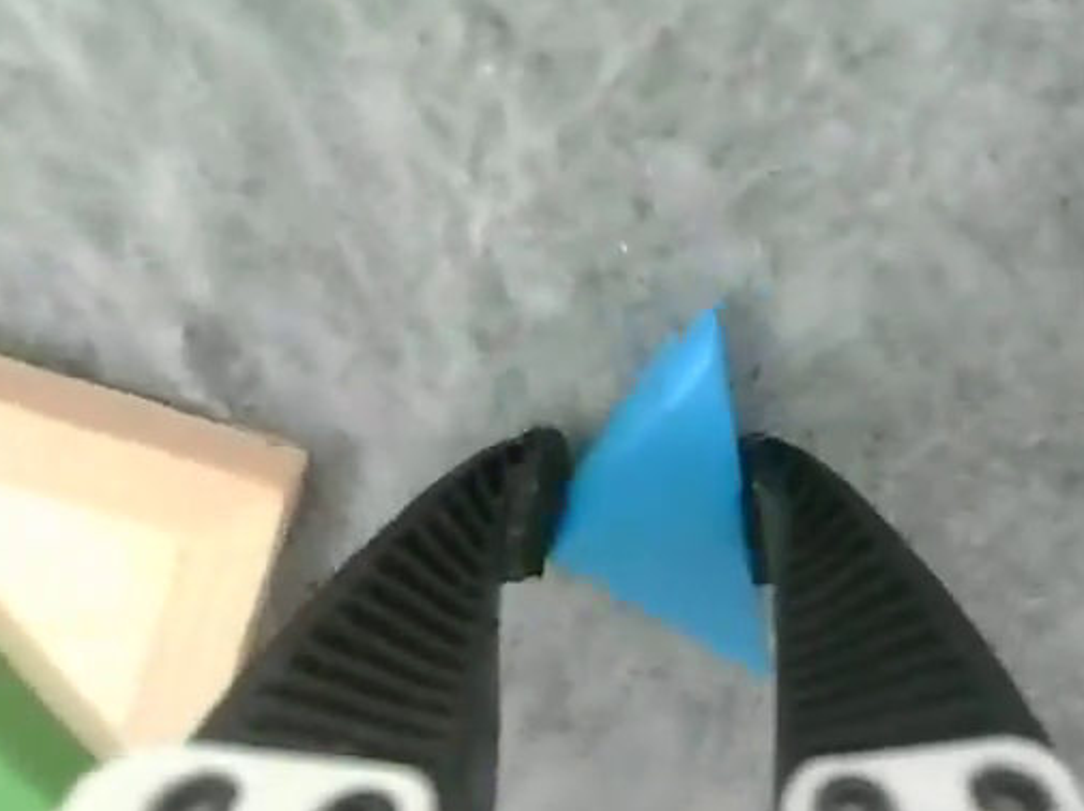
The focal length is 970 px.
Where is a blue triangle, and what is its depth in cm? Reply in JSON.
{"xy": [662, 505], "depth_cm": 12.0}
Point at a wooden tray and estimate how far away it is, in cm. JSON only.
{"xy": [142, 445], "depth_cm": 11.6}
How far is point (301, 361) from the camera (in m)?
0.12
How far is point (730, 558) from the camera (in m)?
0.12
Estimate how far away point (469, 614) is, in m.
0.09
